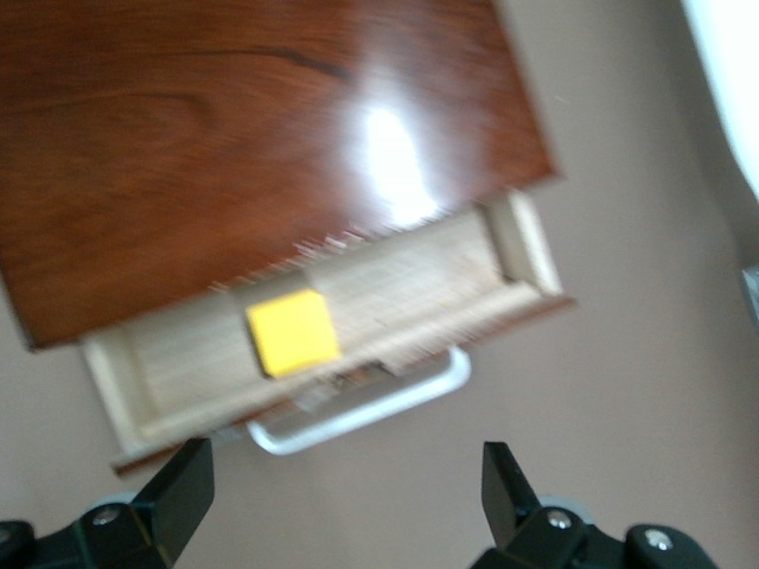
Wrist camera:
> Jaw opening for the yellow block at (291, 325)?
6.0 cm
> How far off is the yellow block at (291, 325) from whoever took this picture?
36.4 cm
